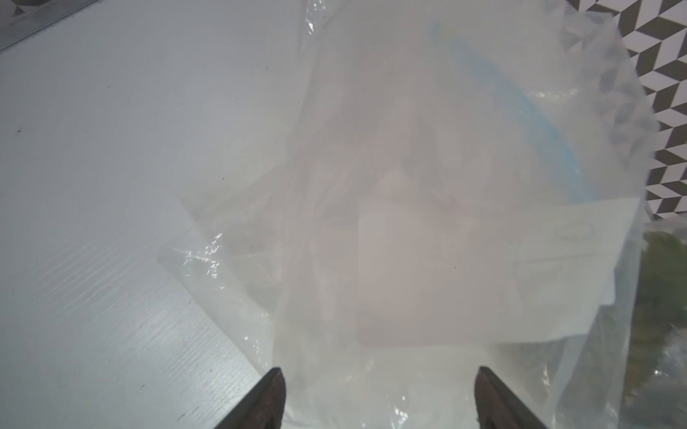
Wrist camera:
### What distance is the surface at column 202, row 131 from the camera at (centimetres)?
23.4 centimetres from the camera.

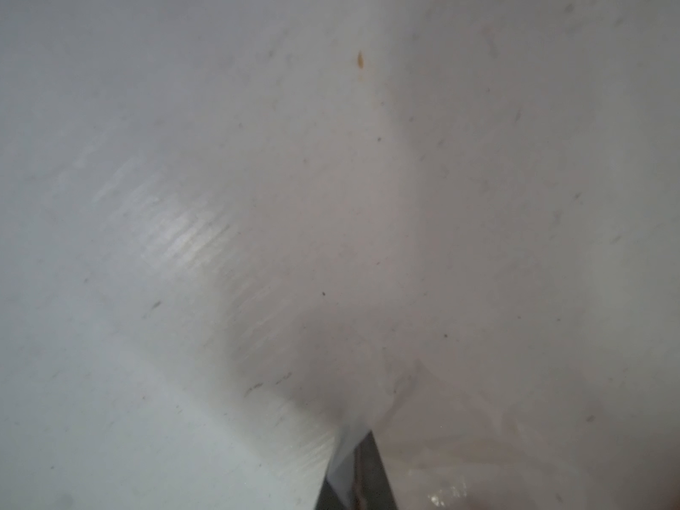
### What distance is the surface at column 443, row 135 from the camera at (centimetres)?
7.8 centimetres from the camera.

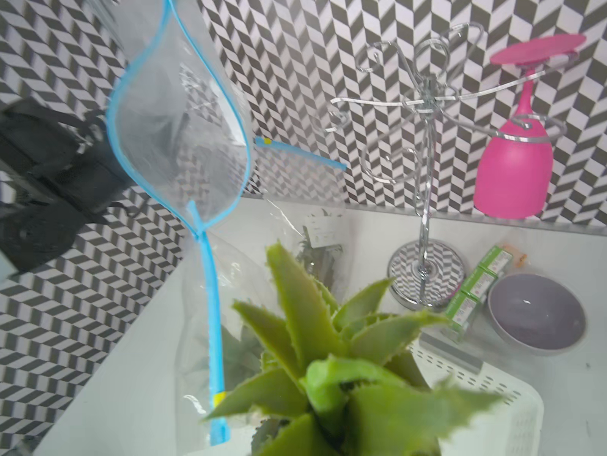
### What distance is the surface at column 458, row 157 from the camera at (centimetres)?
47.3 centimetres from the camera.

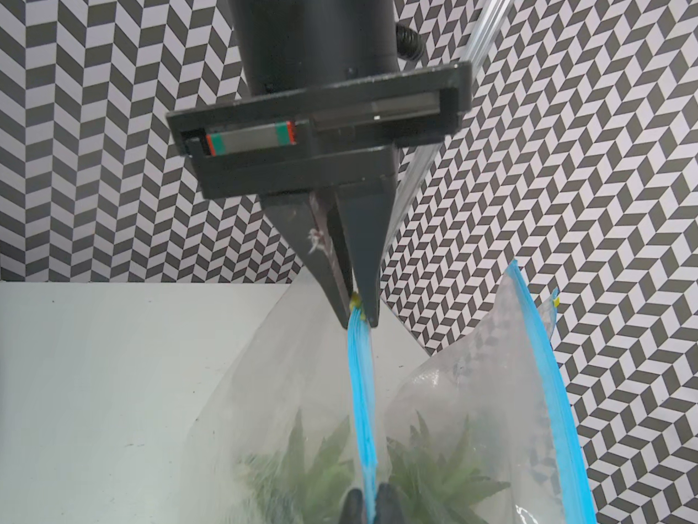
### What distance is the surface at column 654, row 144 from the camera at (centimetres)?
54.5 centimetres from the camera.

